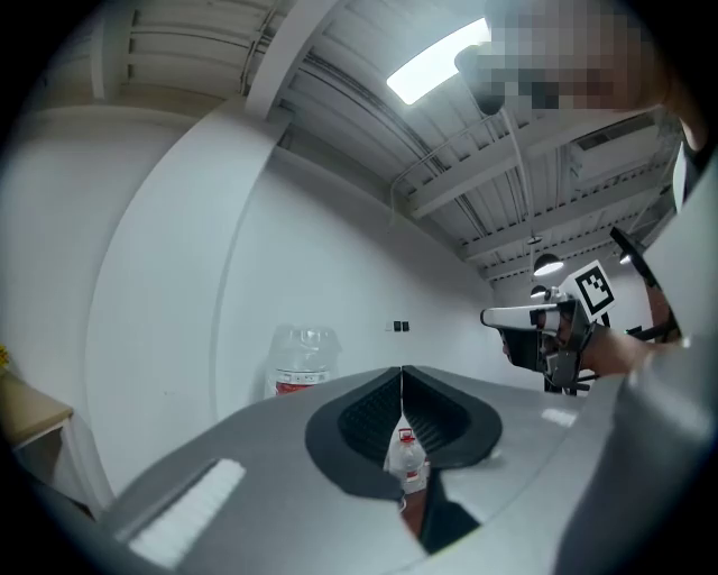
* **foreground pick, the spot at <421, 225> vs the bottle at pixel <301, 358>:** The bottle at pixel <301, 358>.
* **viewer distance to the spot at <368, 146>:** 4.6 ft.
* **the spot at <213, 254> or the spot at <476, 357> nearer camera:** The spot at <213, 254>.
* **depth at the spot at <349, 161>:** 5.0 ft.
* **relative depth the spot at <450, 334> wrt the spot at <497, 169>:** 3.4 ft.
